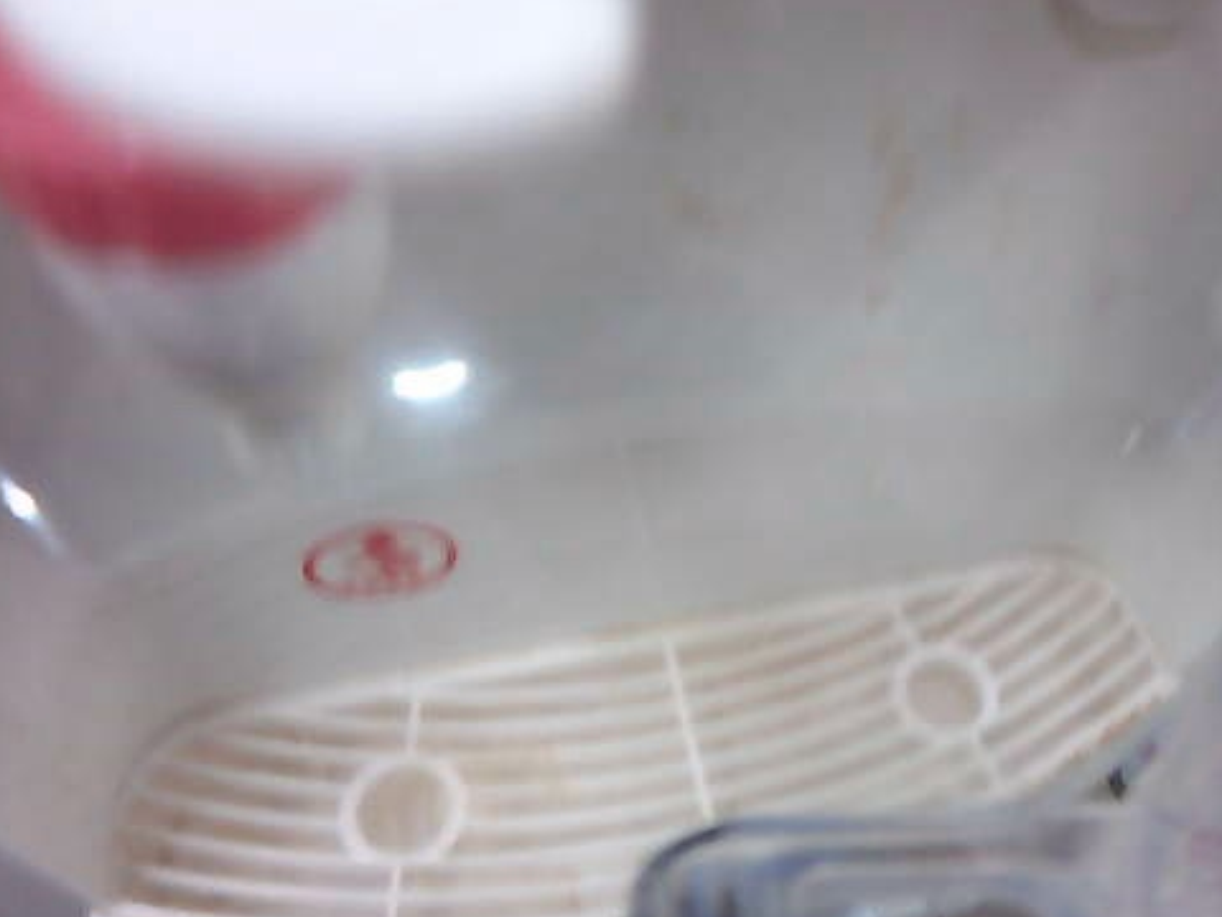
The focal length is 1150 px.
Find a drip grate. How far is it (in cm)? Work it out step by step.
Position in the image: (642, 742)
Edge pixels: (117, 872), (1167, 681)
Span in pixels = √((1167 − 117)² + (872 − 681)²) = 1067 px
True span ≈ 22.7 cm
Depth = focal length × true span / span in pixels = 1150 × 22.7 / 1067 = 24.5 cm
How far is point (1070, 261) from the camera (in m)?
0.185
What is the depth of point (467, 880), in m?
0.236
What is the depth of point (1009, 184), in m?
0.166
